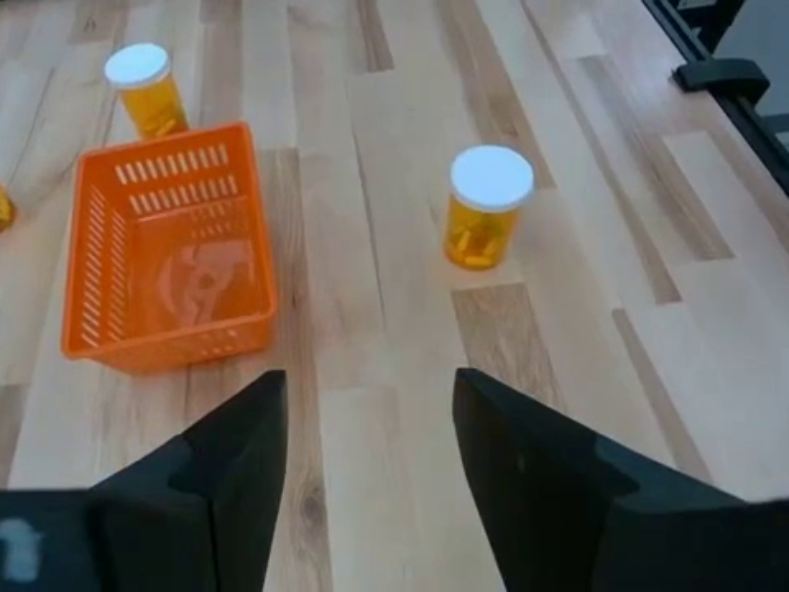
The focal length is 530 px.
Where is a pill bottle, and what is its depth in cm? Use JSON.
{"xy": [493, 180], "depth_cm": 29.0}
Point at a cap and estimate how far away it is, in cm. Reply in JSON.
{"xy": [138, 64], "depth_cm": 37.5}
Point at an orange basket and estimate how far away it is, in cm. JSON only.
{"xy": [171, 282], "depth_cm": 35.2}
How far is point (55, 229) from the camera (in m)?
0.388
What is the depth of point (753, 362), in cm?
29.1
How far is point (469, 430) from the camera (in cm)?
9.6
